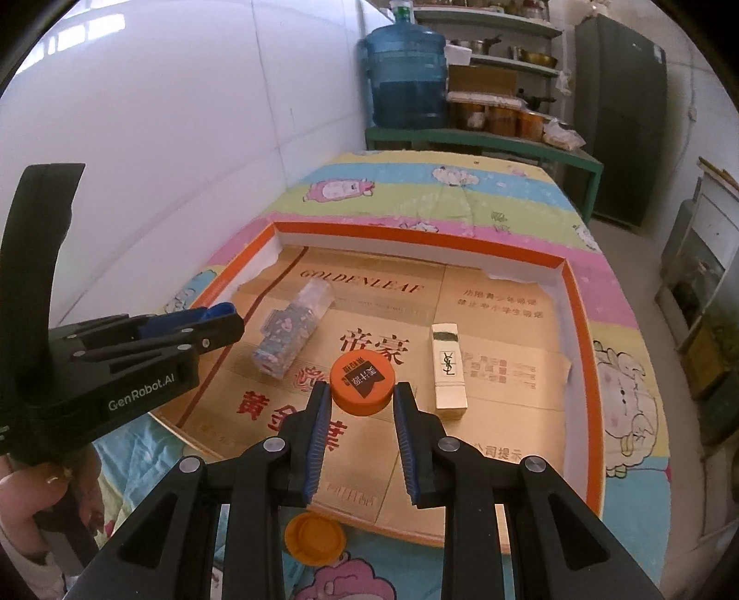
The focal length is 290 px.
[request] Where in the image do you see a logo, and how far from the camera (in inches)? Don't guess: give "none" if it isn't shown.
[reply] (x=449, y=369), 6.3 inches
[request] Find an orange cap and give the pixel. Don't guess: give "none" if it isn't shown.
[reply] (x=364, y=381)
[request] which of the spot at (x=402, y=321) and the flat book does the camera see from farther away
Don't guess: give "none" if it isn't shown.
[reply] none
